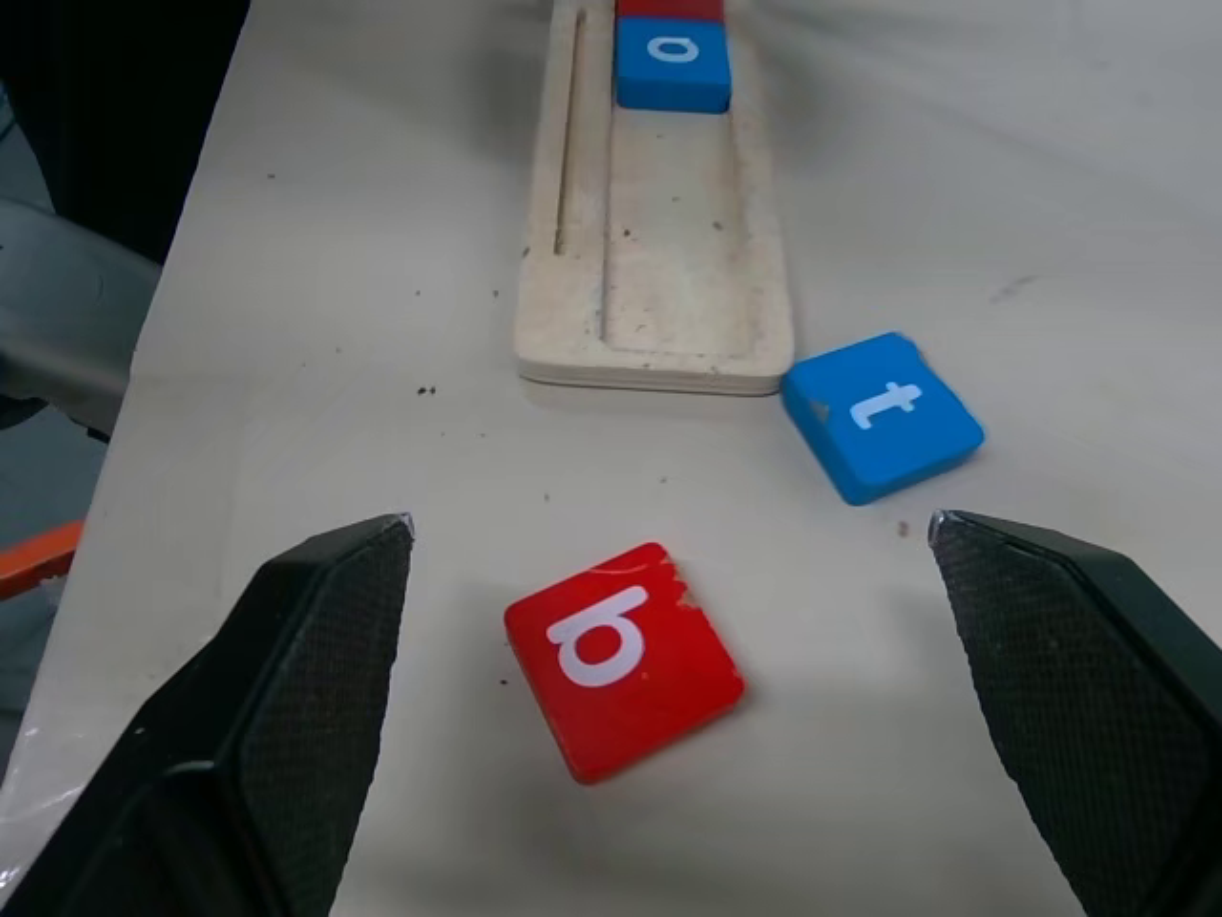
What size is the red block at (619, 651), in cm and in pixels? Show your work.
Real size ~ 3.0 cm
Edge pixels: (581, 574), (666, 743)
Size in pixels = sqrt((666 - 581)**2 + (743 - 574)**2) = 189 px
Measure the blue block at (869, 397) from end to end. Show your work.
Real size ~ 3.1 cm
Edge pixels: (839, 351), (923, 479)
Size in pixels = sqrt((923 - 839)**2 + (479 - 351)**2) = 153 px
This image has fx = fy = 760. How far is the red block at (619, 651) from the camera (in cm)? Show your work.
Distance = focal length * real size / size in pixels = 760 * 3.0 / 189 = 12.1 cm
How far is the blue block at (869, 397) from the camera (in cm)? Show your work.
Distance = focal length * real size / size in pixels = 760 * 3.1 / 153 = 15.4 cm
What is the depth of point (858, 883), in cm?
10.2
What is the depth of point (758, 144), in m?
0.190
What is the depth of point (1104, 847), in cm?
6.9
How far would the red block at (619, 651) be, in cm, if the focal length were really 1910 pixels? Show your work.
Distance = focal length * real size / size in pixels = 1910 * 3.0 / 189 = 30.3 cm
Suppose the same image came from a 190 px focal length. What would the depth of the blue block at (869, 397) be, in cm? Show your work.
Distance = focal length * real size / size in pixels = 190 * 3.1 / 153 = 3.8 cm
